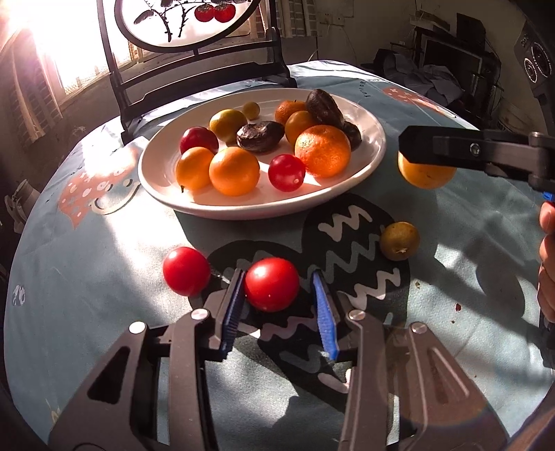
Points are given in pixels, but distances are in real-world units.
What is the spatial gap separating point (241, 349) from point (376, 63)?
53.19 inches

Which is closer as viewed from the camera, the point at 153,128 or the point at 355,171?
the point at 355,171

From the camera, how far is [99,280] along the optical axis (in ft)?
0.416

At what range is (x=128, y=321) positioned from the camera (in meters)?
0.108

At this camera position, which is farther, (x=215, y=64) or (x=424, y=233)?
(x=215, y=64)

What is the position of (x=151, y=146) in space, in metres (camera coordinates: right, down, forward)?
(-0.142, -0.082, 0.199)

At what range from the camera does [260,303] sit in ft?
0.336

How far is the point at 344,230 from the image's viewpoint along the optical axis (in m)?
0.146

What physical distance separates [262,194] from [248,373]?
12.7 cm

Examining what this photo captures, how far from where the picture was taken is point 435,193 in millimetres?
164

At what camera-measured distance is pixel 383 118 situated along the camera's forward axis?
0.845 feet

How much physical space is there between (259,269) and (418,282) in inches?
4.19

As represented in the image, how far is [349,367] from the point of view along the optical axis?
0.298 ft

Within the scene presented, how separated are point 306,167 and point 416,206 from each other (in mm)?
102

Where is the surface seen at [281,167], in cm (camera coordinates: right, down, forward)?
(0.3, -3.8, 15.2)

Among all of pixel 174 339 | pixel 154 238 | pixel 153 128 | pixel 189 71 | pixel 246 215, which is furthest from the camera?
pixel 189 71

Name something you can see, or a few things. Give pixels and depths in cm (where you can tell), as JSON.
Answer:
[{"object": "red tomato", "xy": [271, 283], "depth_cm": 10.1}, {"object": "cloth", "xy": [87, 284]}]

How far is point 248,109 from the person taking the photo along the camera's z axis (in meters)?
0.256
